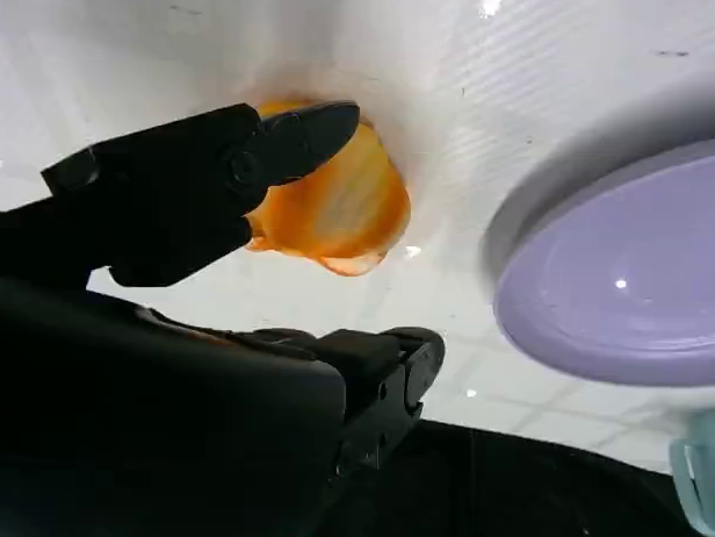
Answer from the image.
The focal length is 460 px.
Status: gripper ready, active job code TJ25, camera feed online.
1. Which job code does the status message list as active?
The active job code is TJ25.
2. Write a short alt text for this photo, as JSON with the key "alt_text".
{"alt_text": "A black robotic gripper reaching over an orange and yellow item on a glossy white surface, with a lilac dish to the right"}
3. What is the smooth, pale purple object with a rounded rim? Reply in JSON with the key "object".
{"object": "plate or shallow dish"}
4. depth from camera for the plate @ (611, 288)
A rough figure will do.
250 mm
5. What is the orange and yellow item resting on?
It is resting on a shiny white surface.
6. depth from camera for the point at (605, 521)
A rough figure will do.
759 mm
